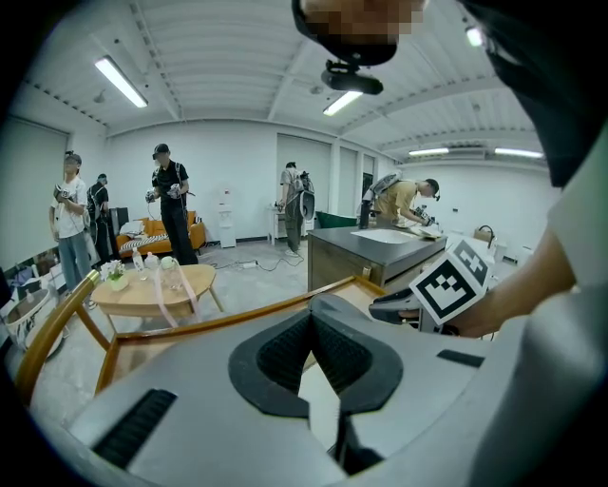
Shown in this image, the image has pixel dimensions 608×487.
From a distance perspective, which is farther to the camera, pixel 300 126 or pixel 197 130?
pixel 300 126

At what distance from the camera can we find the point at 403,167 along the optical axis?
13.779ft

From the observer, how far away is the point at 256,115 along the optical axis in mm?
2276

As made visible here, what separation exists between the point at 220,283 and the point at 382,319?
5.623ft

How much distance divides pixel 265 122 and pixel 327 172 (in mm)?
1937

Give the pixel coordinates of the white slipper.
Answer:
[320,413]

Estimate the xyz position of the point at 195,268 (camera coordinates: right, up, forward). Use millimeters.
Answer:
(-801, -194, 861)

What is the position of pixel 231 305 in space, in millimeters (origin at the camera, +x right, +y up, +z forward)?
(-699, -588, 1158)

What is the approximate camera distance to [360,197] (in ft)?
13.447

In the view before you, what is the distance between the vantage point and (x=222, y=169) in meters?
2.460

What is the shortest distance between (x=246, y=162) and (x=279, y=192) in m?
0.967

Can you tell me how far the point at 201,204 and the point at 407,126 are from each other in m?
4.758

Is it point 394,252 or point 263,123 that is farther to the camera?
point 263,123

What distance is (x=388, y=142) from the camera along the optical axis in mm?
3363

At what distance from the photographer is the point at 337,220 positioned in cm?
312.4

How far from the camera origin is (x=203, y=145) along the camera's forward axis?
2.152m

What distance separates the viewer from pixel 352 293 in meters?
0.363

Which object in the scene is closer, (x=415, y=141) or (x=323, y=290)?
(x=323, y=290)
